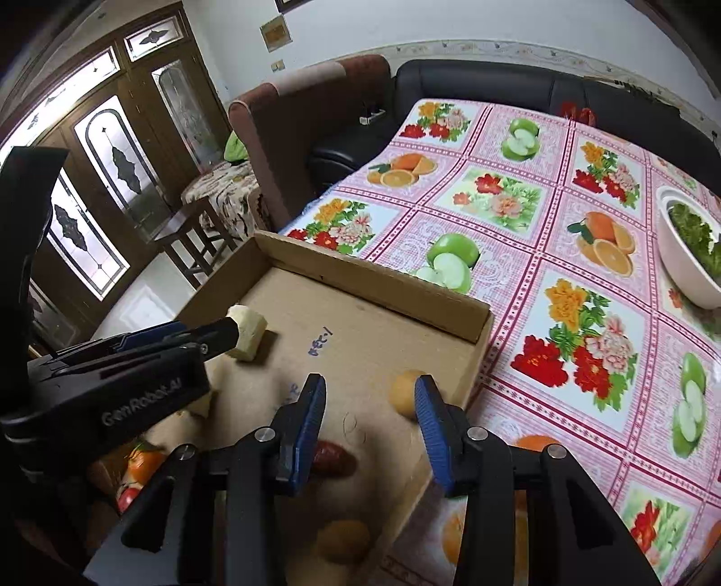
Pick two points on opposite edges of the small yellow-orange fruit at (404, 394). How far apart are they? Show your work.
Actual span ~ 2.5 cm
Edge pixels: (401, 415), (409, 370)
Apparent span = sqrt((409 - 401)**2 + (415 - 370)**2) = 46 px
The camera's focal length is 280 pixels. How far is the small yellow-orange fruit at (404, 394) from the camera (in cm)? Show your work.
Distance = focal length * actual span / apparent span = 280 * 2.5 / 46 = 15.2 cm
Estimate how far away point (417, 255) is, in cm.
22.5
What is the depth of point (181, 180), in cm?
218.5
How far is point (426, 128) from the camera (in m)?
0.325
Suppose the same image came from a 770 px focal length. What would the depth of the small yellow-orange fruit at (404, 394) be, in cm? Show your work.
Distance = focal length * actual span / apparent span = 770 * 2.5 / 46 = 41.8 cm
